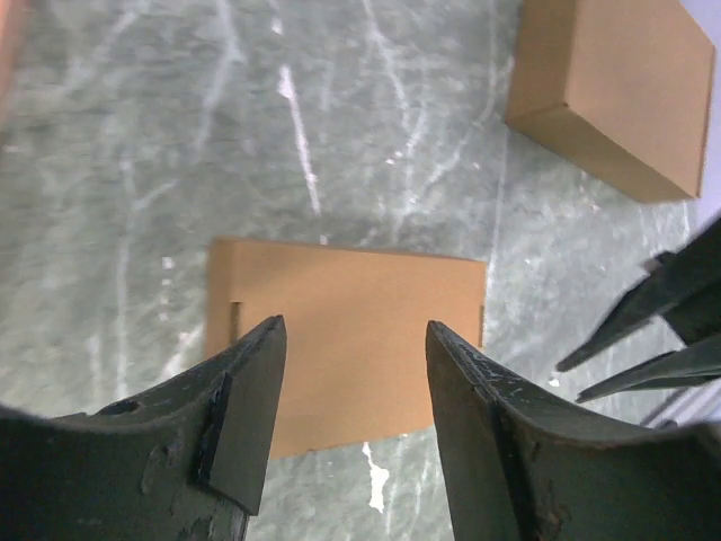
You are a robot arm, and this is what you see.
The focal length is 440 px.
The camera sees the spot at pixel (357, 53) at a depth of 12.4 in.
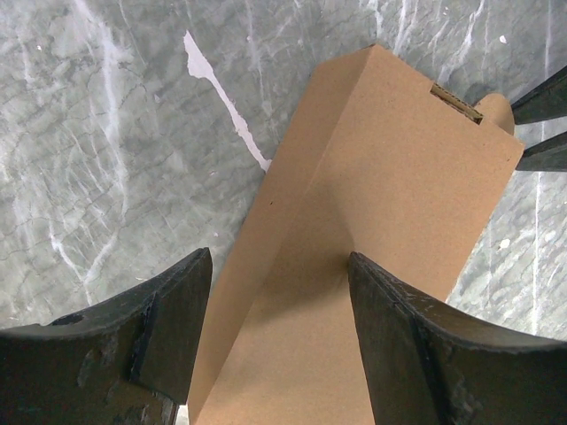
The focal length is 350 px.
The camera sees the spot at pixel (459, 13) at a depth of 7.7 in.
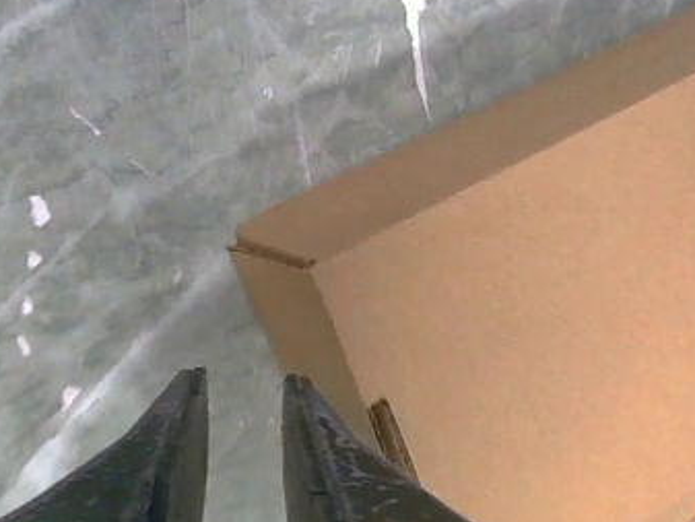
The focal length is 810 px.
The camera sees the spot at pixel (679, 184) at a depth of 7.2 in.
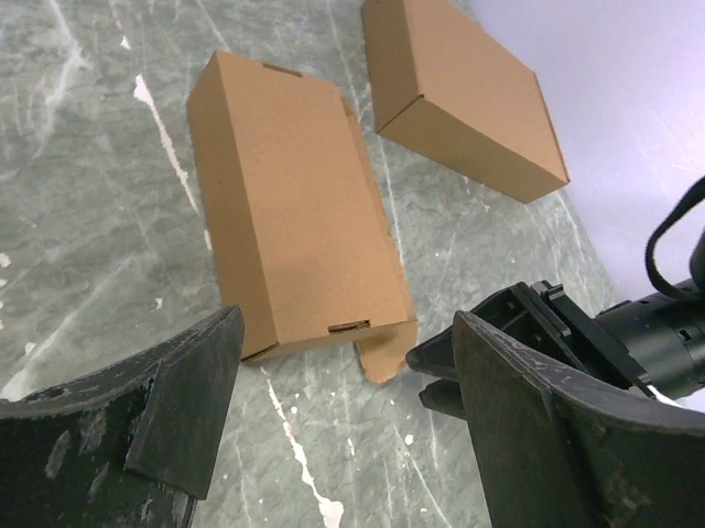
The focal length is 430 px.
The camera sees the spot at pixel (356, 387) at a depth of 11.7 in.
